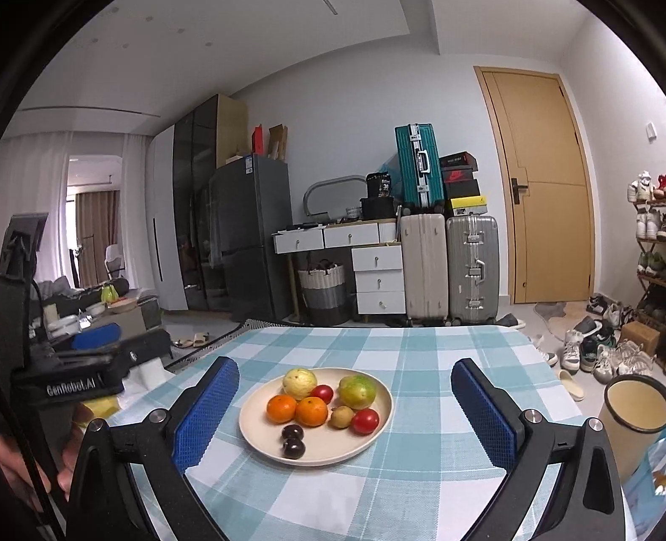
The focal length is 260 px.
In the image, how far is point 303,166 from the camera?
2627 millimetres

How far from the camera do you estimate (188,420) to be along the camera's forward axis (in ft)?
0.208

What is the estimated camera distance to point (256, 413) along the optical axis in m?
0.308

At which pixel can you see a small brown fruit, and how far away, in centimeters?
(340,416), 27.4 centimeters

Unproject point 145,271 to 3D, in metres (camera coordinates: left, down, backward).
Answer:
(2.689, -0.044, -3.001)

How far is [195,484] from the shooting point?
0.178 metres

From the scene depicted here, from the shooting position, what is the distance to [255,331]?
2.275 feet

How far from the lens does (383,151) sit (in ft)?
7.560

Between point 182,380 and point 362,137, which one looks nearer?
point 182,380

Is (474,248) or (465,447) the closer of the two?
(465,447)

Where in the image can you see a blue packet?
(657, 466)

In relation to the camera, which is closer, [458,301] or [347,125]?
[458,301]

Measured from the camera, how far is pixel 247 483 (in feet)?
0.625

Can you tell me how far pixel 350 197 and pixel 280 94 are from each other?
170.9 cm

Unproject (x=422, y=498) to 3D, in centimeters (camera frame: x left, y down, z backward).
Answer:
(-7.9, 20.4, -15.5)

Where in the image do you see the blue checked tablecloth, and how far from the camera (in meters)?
[418, 360], 0.430 meters

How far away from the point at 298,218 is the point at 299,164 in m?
0.603

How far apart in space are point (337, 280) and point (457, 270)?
987 mm

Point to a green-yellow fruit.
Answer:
(356, 392)

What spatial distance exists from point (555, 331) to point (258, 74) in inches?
162.91

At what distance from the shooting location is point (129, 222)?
2.768 meters

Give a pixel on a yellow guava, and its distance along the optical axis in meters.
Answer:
(298, 383), 0.335 meters
